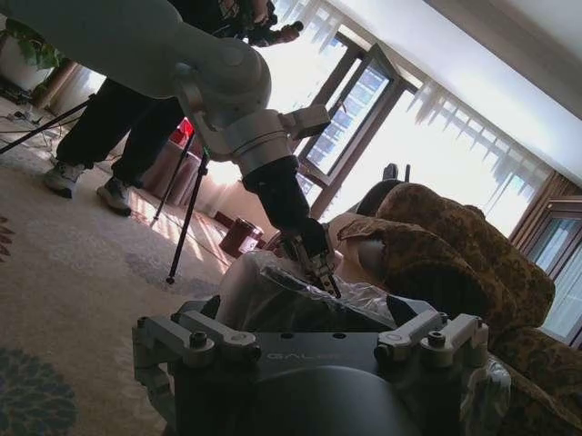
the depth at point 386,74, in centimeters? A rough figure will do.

350 centimeters

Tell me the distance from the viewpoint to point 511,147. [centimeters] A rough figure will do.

335 centimeters

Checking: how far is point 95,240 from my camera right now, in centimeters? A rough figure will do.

128 centimeters

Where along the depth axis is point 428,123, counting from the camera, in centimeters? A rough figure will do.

337 centimeters

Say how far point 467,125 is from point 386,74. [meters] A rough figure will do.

0.93 meters

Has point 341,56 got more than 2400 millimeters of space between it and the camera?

yes

